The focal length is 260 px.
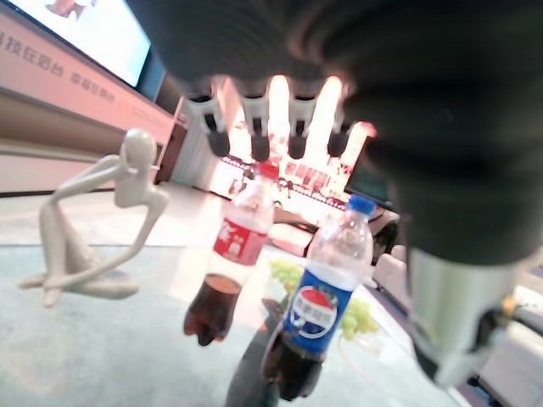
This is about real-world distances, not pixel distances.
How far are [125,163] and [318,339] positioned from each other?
11.65 inches

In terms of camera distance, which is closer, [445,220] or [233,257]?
[445,220]

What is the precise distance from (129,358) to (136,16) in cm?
26.8

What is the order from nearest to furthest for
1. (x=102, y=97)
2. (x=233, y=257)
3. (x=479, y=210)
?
(x=479, y=210) < (x=233, y=257) < (x=102, y=97)

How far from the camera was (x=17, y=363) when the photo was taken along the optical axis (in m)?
0.191

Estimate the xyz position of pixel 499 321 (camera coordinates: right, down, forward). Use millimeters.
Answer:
(120, 55, 141)

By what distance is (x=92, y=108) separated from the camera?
1.573m

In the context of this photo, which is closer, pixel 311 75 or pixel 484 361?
pixel 311 75

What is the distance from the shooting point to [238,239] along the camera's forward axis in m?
0.295

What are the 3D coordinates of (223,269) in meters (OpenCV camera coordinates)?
(-0.061, 0.056, 0.298)

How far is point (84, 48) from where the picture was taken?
1.514 m

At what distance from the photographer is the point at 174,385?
0.229 metres

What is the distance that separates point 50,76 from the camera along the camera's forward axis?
1.219 metres

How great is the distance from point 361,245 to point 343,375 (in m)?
0.190

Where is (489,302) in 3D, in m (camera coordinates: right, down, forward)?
(0.107, 0.041, 0.131)

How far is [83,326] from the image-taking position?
0.247 metres

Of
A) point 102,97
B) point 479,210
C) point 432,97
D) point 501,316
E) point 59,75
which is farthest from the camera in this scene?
point 102,97

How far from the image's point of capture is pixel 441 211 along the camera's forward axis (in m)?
0.106

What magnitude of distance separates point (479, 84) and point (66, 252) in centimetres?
37.6

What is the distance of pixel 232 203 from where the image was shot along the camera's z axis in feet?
1.021

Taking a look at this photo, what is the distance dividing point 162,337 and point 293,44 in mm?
296

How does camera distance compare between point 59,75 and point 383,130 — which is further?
point 59,75

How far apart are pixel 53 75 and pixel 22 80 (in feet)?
0.487
